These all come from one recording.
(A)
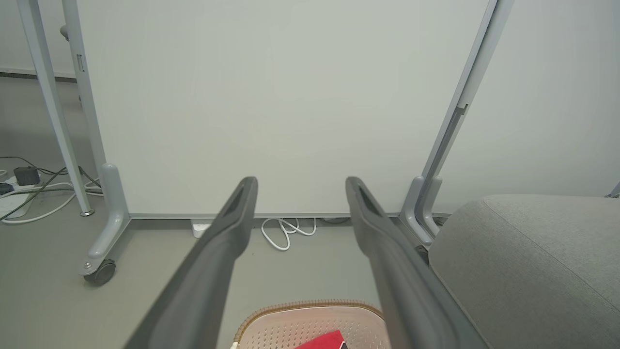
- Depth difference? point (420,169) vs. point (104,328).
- Approx. 34.1cm.
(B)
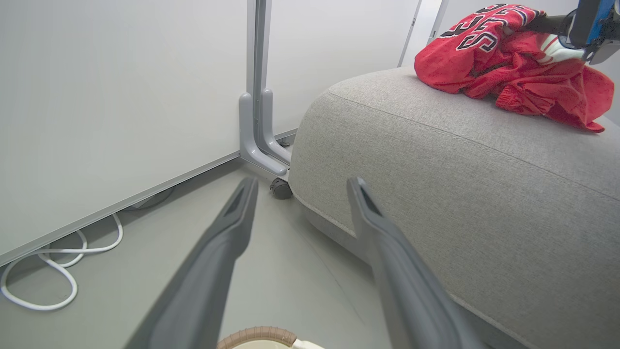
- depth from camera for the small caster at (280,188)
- Approx. 64.5cm.
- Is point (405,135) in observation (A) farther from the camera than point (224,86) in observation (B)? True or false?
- True.
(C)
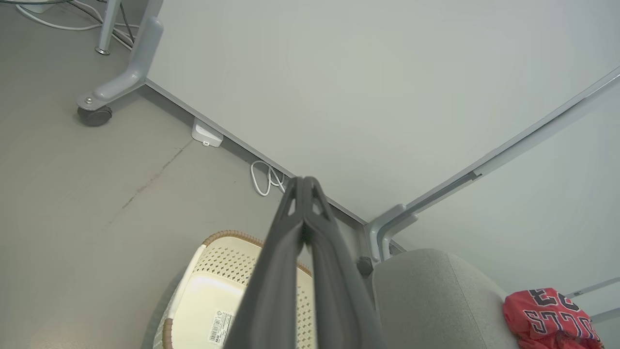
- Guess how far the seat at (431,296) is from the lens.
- Approx. 53.7cm.
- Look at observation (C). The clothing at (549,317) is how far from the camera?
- Approx. 43.2cm.
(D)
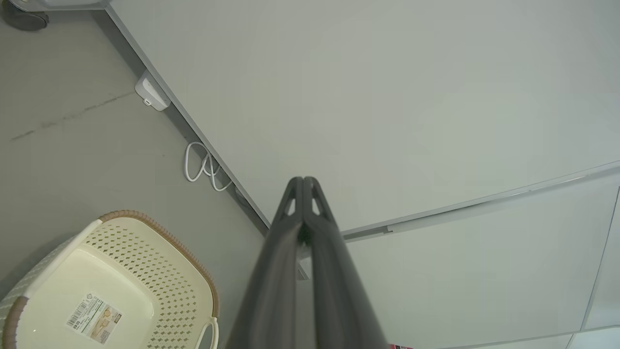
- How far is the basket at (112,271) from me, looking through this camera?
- Approx. 44.0cm.
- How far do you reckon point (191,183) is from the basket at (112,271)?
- Approx. 32.2cm.
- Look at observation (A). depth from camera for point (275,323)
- Approx. 44.0cm.
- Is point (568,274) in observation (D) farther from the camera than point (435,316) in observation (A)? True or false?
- True.
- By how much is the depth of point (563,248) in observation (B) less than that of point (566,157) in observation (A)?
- 67.6cm.
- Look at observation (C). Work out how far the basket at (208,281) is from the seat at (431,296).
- Approx. 50.1cm.
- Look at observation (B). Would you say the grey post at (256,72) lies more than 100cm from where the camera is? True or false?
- False.
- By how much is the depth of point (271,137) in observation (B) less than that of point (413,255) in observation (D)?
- 21.2cm.
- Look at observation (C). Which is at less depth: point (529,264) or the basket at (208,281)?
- The basket at (208,281).
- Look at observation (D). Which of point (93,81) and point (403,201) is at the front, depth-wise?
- Point (93,81).
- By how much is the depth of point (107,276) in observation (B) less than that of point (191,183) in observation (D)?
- 31.0cm.
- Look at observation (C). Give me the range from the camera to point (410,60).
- Approx. 59.1cm.
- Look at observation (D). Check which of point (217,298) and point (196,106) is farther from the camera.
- Point (196,106).
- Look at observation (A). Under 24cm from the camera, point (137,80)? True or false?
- False.
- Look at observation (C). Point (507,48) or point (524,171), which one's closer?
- Point (507,48).
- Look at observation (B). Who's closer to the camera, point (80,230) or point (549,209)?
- Point (549,209).
